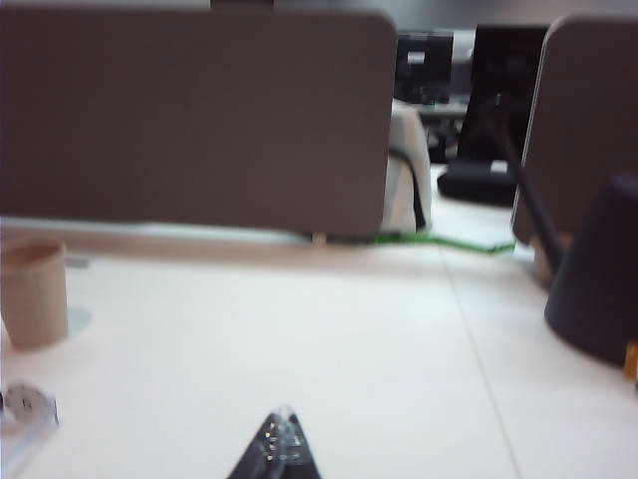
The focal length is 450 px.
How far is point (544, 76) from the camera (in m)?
0.620
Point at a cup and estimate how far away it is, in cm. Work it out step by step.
Pixel: (47, 291)
Opposite edges: (30, 239), (35, 347)
Apparent span = √((35 − 30)² + (347 − 239)²) = 108 px
Actual span ≈ 11.2 cm
Distance from the camera = focal length × actual span ÷ apparent span = 450 × 11.2 ÷ 108 = 46.7 cm
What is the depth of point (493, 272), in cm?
66.2
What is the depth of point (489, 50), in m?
2.800
